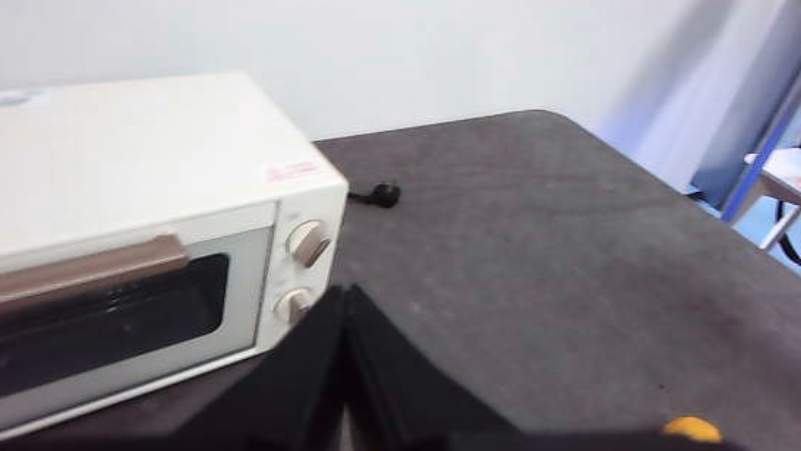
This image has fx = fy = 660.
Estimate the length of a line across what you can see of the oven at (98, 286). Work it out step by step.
Actual size ≈ 26.3 cm
Edges: (65, 88), (117, 400)
Size in the image = √((117 - 65)² + (400 - 88)²) = 316 px
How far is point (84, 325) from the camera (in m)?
0.48
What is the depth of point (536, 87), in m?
1.20
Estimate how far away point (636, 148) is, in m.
1.53
